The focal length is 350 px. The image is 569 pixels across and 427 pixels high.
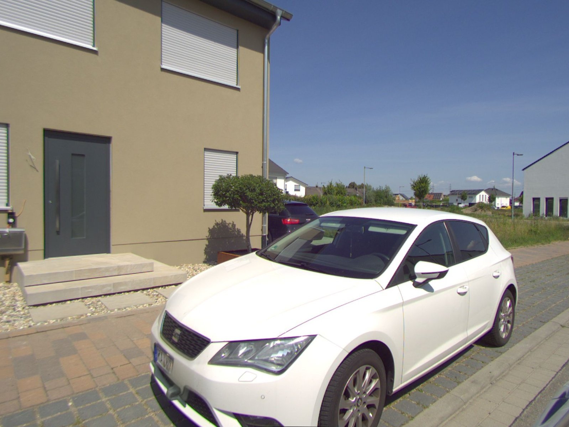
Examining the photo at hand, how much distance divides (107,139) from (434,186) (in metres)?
47.2

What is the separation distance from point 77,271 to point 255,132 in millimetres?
5146

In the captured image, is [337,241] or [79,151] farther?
[79,151]

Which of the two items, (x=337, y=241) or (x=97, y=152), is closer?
(x=337, y=241)

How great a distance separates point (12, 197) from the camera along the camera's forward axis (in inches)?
233

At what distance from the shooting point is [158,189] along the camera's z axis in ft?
24.4

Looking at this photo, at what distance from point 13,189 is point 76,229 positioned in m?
1.15

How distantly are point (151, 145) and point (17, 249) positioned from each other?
2908mm

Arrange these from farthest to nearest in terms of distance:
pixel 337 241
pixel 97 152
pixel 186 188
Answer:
1. pixel 186 188
2. pixel 97 152
3. pixel 337 241

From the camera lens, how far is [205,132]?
811cm

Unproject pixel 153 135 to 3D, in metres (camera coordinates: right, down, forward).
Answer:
(-2.71, -1.56, 7.37)

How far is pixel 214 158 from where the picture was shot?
27.4ft

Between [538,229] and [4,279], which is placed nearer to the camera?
[4,279]

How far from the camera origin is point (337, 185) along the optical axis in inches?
3089

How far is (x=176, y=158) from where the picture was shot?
7698 mm

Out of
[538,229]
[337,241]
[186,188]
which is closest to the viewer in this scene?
[337,241]

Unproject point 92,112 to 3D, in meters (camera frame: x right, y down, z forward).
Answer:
(-3.56, -1.81, 6.62)

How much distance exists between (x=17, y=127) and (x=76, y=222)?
179 cm

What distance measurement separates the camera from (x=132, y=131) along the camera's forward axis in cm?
708

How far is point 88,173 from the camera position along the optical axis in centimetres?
670

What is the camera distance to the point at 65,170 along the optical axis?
6452 millimetres

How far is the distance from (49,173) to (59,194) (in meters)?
0.39

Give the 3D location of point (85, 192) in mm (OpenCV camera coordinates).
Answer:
(-3738, -376, 6708)
